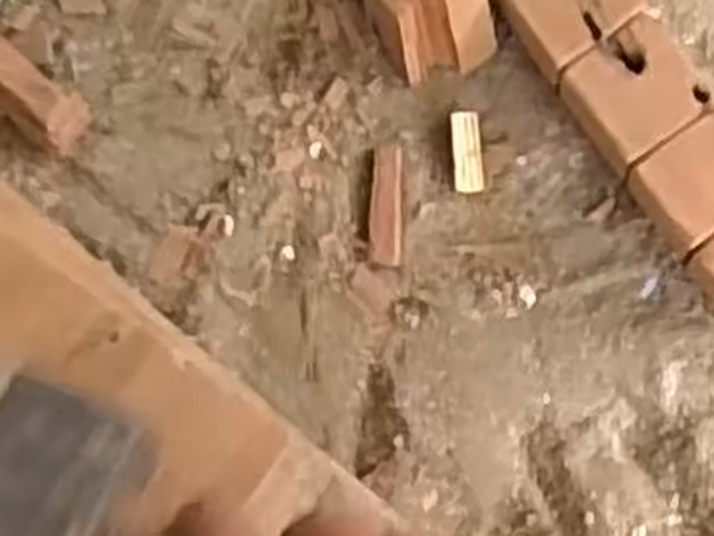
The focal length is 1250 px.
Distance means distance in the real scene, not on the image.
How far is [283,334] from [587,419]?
114mm

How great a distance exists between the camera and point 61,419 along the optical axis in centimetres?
33.8

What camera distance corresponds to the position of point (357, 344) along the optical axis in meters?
0.454

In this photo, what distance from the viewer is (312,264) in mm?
460

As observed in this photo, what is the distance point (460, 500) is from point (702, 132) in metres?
0.153

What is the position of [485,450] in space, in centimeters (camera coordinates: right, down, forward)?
(4.5, 6.4, 43.7)

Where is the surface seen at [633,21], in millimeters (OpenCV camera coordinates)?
(95, -84, 426)

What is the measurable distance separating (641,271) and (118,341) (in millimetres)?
184

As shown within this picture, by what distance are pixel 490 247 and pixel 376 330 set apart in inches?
2.04

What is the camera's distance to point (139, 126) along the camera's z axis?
1.521ft

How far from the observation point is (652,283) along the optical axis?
0.441 metres

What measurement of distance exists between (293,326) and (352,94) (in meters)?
0.087

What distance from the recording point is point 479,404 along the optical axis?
43.9 cm

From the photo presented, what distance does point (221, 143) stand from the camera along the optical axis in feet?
1.520

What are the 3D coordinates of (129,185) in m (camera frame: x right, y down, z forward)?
(-0.079, -0.029, 0.460)

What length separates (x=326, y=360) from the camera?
17.96 inches

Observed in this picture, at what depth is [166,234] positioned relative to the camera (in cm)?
45.6

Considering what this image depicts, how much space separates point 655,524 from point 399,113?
0.174 metres
